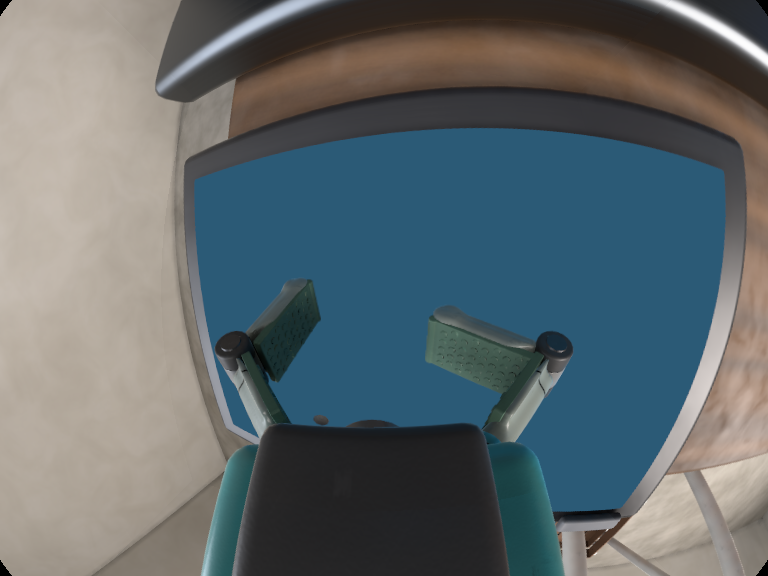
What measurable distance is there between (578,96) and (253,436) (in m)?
0.319

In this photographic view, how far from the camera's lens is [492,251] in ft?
0.352

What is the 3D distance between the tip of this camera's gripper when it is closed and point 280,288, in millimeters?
60

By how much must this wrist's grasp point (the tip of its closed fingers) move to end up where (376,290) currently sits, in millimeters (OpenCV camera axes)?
(-3, -3, -7)

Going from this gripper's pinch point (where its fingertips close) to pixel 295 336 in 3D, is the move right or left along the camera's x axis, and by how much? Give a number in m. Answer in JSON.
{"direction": "left", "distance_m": 0.039}

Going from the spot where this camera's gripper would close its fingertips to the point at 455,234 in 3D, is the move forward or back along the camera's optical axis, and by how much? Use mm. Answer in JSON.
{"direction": "back", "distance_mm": 25}

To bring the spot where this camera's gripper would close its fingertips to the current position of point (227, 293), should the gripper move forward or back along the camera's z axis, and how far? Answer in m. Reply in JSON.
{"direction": "forward", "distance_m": 0.034}

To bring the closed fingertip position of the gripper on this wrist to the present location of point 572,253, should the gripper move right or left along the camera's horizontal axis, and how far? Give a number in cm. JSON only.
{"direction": "right", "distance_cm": 7.5}

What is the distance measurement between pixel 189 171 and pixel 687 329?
0.326 m

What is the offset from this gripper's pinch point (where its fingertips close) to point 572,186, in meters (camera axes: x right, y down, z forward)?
(0.074, -0.044, -0.047)

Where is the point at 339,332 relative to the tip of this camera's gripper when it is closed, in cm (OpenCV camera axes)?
(-2.3, 1.9, 0.6)

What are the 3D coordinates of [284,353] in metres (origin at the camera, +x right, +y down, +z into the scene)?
(-0.042, 0.027, 0.112)

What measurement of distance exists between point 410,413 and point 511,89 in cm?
16.2

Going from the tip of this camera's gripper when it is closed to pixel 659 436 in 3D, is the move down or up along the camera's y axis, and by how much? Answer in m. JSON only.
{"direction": "down", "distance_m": 0.078}

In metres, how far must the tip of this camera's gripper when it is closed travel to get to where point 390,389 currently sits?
0.048

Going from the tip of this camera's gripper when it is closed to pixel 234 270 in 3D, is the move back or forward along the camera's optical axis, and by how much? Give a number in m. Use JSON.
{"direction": "forward", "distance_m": 0.027}

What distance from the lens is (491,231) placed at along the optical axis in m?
0.106

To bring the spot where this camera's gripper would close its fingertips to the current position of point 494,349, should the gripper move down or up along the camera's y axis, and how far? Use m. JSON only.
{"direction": "down", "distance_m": 0.017}

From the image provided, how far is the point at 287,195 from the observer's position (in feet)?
0.448

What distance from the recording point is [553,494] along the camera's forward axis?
117 millimetres
